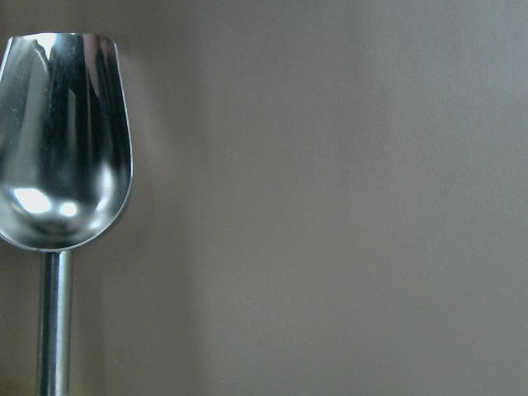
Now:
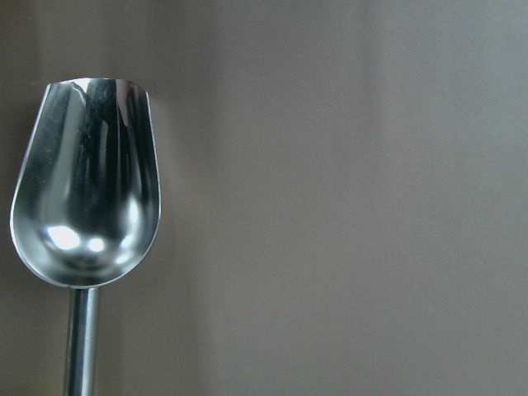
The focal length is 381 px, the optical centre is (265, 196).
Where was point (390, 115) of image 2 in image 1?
[378, 66]
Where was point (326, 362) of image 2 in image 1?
[315, 329]
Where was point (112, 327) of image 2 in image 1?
[92, 296]
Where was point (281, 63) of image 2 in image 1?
[260, 12]
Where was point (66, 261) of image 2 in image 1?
[35, 226]
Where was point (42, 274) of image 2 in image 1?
[9, 237]
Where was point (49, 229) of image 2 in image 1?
[15, 192]
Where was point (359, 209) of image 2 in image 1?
[346, 168]
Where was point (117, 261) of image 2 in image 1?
[90, 225]
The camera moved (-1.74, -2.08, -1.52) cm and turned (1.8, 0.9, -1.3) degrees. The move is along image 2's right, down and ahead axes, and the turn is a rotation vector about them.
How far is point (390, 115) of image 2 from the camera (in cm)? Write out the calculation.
Match in image 1: (378, 66)
Lens distortion: small
With the camera's turn undone = (378, 66) rotated by (-1.8, -0.9, 1.3) degrees = (373, 82)
Shift in y = 82 - 115 = -33 px
Pixels from centre = 82 - 196 = -114 px
Depth = (focal length * move down - pixels from centre * move ahead) / shift = (381 * (-2.08) - (-114) * (-1.52)) / (-33) = (-792.48 - 173.28) / (-33) = -965.76 / (-33) = 29.3 cm
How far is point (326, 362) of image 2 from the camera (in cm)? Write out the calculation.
Match in image 1: (315, 329)
Lens distortion: small
With the camera's turn undone = (315, 329) rotated by (-1.8, -0.9, 1.3) degrees = (306, 343)
Shift in x = 306 - 326 = -20 px
Pixels from centre = 306 - 265 = 41 px
Depth = (focal length * move right - pixels from centre * move ahead) / shift = (381 * (-1.74) - 41 * (-1.52)) / (-20) = (-662.94 - (-62.32)) / (-20) = -600.62 / (-20) = 30.0 cm
